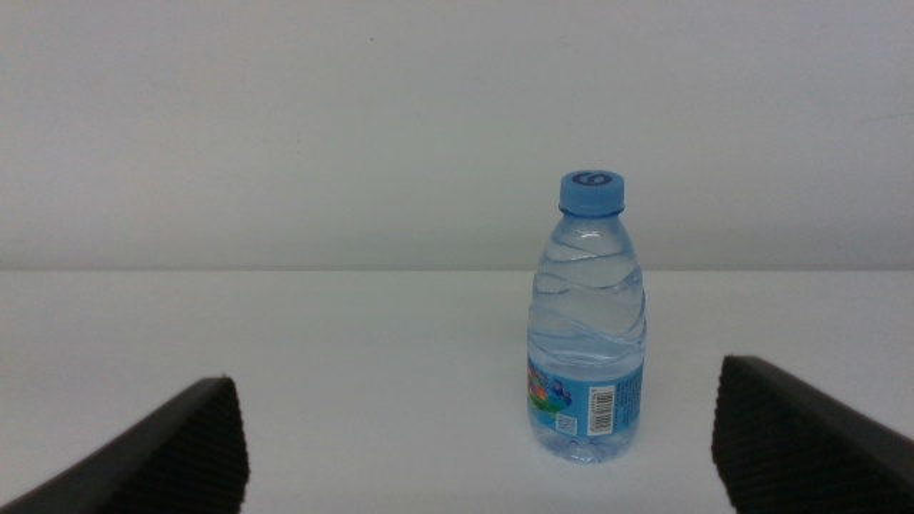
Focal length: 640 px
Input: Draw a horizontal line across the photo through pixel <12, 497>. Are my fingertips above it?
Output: yes
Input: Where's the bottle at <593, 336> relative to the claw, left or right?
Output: right
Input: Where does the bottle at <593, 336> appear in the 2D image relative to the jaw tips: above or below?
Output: above
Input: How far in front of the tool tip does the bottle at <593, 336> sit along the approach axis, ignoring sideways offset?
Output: 8 inches
